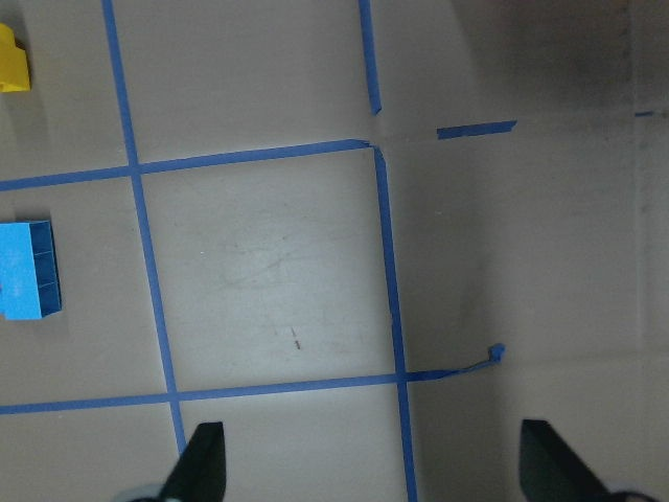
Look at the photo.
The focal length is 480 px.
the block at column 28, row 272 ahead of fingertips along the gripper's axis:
12 inches
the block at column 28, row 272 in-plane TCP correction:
12 inches to the left and 0 inches up
